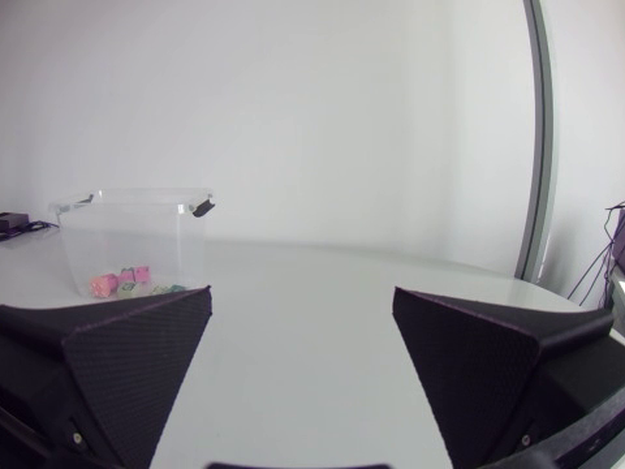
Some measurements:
the point at [387, 249] observed depth: 83 cm
3D distance between the container @ [136, 241] and the point at [186, 110]: 49 cm
the container @ [136, 241] z-depth: 39 cm
